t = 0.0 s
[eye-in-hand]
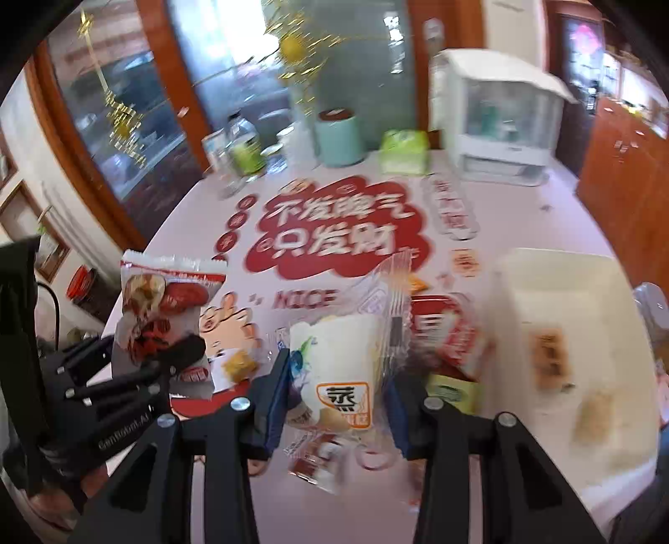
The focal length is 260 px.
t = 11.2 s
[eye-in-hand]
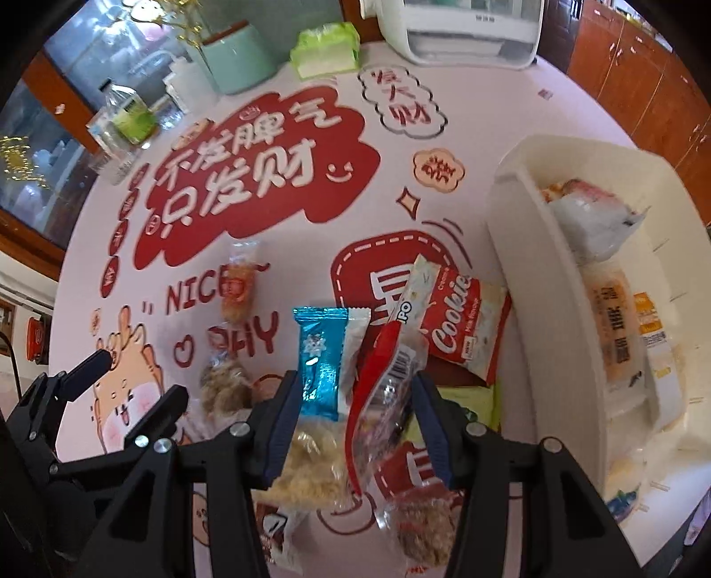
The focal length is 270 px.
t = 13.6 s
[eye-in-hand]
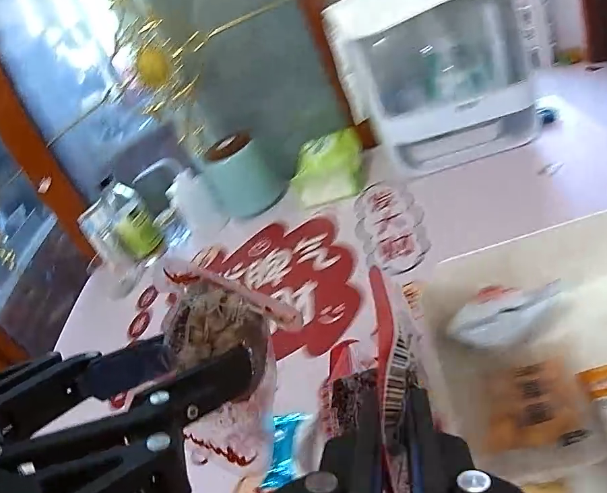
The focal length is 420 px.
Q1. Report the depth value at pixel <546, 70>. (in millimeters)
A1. 2489

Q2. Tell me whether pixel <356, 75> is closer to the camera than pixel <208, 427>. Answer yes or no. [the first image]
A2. no

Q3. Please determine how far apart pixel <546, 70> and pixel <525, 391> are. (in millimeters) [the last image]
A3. 3098

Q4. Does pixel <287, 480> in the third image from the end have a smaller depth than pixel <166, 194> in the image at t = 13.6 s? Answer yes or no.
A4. yes

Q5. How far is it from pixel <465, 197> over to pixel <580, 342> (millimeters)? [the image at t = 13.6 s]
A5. 282

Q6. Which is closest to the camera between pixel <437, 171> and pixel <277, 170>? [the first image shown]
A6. pixel <437, 171>

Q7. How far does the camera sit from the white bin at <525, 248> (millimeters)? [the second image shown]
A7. 136

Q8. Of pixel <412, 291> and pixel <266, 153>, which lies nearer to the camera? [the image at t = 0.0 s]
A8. pixel <412, 291>

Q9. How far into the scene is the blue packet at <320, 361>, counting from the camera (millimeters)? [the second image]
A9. 164

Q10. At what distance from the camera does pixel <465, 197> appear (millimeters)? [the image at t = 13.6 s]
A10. 537

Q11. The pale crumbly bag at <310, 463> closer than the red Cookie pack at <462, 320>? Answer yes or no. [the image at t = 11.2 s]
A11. yes

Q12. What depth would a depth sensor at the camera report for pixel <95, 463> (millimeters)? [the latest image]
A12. 81

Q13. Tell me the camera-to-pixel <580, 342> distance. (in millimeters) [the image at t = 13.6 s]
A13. 302

